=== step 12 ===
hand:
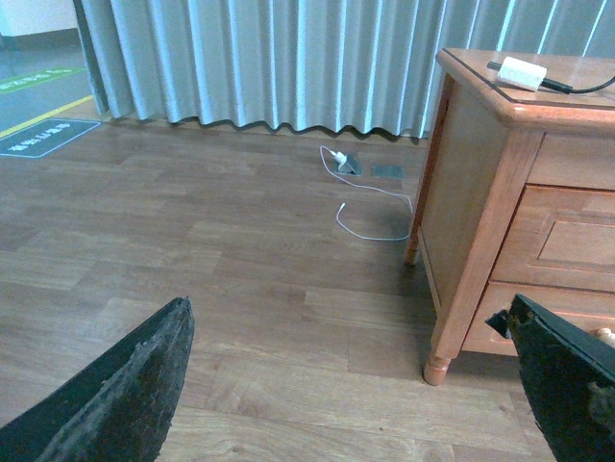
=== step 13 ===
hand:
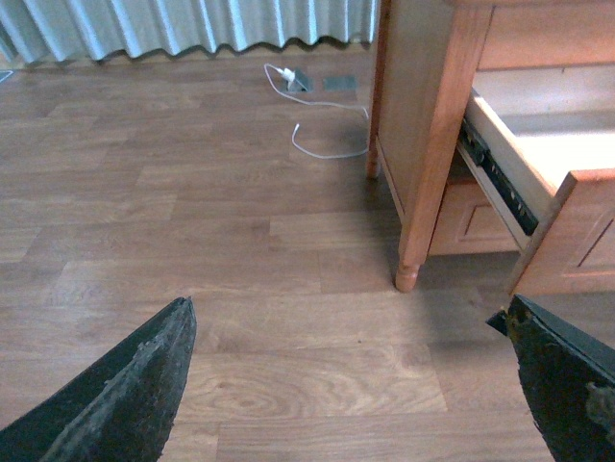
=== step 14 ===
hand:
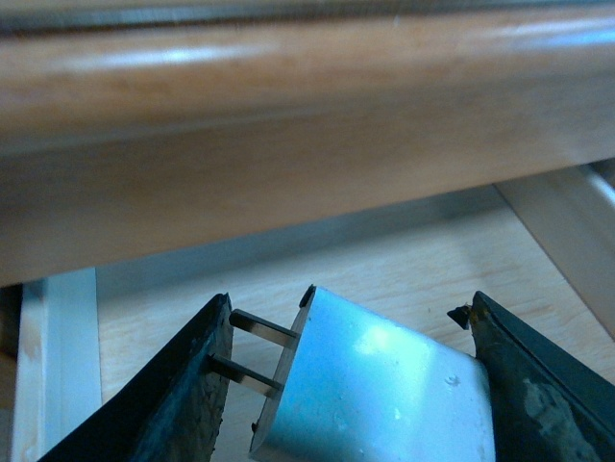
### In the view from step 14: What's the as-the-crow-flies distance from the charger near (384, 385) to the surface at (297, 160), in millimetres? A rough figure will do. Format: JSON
{"answer_mm": 70}

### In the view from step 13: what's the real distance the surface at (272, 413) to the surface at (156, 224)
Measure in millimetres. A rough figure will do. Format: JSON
{"answer_mm": 535}

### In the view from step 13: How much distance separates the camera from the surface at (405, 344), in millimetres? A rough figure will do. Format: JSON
{"answer_mm": 647}

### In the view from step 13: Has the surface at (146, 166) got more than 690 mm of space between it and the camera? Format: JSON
{"answer": true}

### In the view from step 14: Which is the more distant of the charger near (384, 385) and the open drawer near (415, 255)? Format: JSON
{"answer": "open drawer"}

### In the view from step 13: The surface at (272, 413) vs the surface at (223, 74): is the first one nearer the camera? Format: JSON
{"answer": true}

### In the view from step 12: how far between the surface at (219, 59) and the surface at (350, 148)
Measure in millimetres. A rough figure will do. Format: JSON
{"answer_mm": 690}

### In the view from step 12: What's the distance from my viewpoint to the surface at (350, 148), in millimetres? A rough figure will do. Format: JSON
{"answer_mm": 1667}

